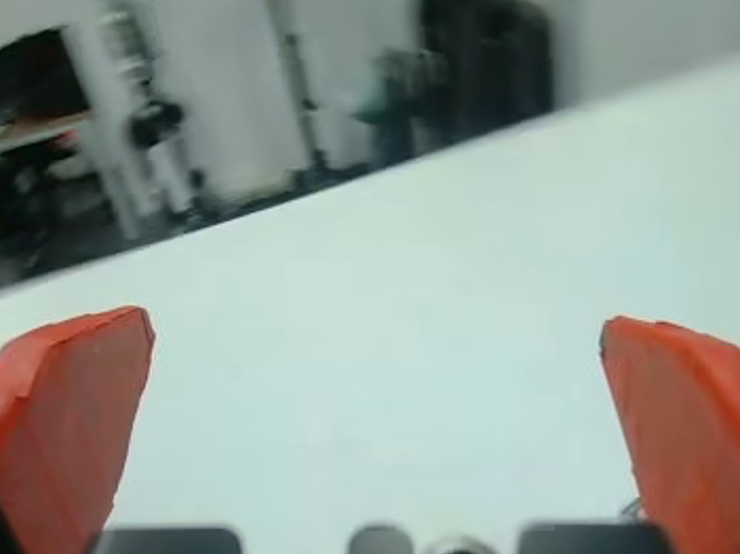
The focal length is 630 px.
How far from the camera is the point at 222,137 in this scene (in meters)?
3.053

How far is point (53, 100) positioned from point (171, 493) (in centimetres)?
296.3

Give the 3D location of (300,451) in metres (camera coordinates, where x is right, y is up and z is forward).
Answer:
(-0.028, -0.071, 0.251)

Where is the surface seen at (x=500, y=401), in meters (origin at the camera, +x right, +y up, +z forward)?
(0.053, -0.050, 0.252)

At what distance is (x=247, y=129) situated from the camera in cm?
304.2

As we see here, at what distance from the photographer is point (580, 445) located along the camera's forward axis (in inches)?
8.52

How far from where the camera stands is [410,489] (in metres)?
0.214

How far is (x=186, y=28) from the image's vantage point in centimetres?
293.2

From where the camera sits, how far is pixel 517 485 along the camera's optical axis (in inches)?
8.03

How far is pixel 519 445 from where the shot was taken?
22.4cm

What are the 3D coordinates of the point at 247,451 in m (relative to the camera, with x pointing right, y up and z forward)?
(-0.052, -0.073, 0.260)

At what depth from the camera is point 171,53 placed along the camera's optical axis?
2960 mm

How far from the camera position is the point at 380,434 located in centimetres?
24.9
